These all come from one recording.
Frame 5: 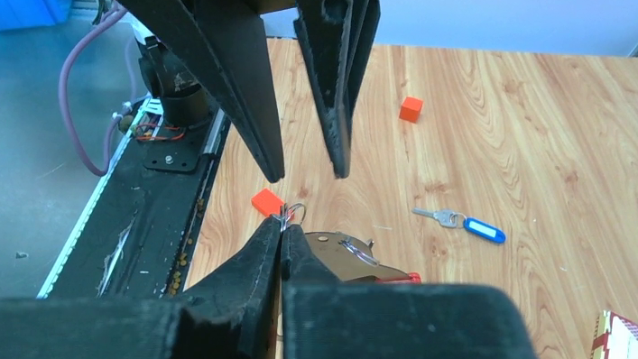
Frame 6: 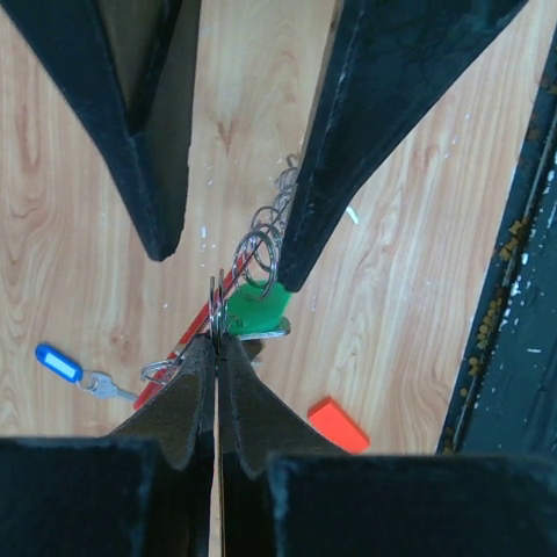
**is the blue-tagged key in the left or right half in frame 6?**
left

